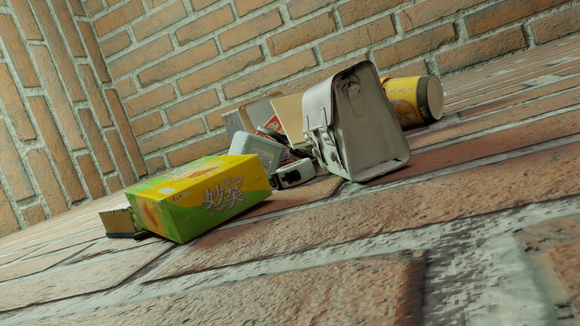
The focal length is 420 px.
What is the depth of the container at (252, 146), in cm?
81.9
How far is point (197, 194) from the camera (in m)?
0.617
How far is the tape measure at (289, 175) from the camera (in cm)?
69.5
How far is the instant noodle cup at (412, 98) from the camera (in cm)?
87.3
